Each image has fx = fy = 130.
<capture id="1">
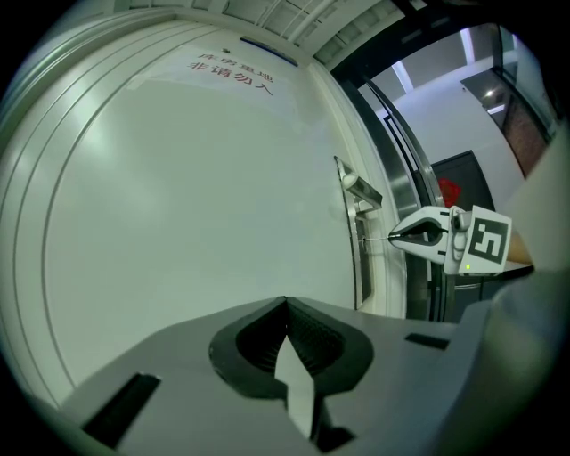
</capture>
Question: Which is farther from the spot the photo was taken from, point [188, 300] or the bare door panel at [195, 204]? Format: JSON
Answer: {"value": "bare door panel at [195, 204]"}

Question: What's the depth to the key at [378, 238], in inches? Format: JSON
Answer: {"value_in": 11.2}

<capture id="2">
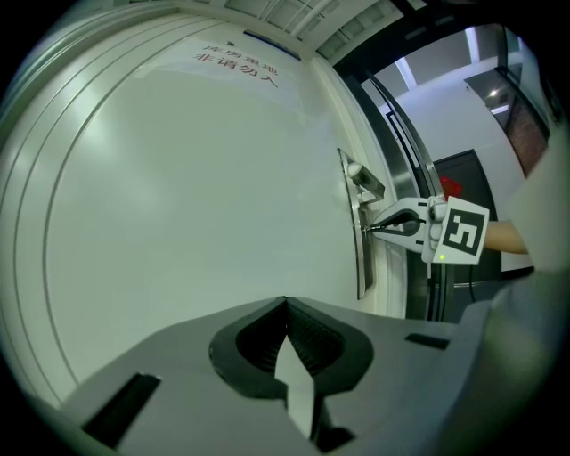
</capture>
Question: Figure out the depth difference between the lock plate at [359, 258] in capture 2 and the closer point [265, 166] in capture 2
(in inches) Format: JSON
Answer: {"value_in": 3.2}

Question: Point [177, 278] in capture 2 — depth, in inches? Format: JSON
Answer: {"value_in": 3.6}

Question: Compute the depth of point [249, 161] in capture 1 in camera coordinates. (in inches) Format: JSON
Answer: {"value_in": 6.2}

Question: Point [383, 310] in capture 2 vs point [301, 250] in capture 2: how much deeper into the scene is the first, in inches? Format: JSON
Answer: {"value_in": 3.4}

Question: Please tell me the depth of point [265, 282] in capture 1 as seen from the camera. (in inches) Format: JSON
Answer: {"value_in": 5.5}

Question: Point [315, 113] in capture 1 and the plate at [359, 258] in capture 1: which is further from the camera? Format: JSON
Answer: {"value": "point [315, 113] in capture 1"}

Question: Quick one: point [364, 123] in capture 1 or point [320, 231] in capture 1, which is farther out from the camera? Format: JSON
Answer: {"value": "point [364, 123] in capture 1"}

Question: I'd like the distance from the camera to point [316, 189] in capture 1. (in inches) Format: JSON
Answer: {"value_in": 8.7}

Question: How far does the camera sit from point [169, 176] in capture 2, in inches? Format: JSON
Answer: {"value_in": 3.9}

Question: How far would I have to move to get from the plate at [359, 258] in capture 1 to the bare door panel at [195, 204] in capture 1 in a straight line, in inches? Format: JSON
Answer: {"value_in": 10.9}

